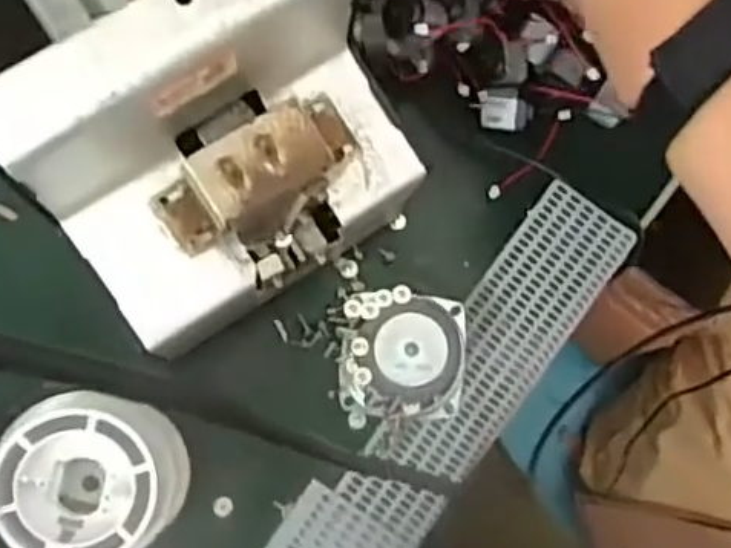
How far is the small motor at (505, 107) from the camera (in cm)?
40.4
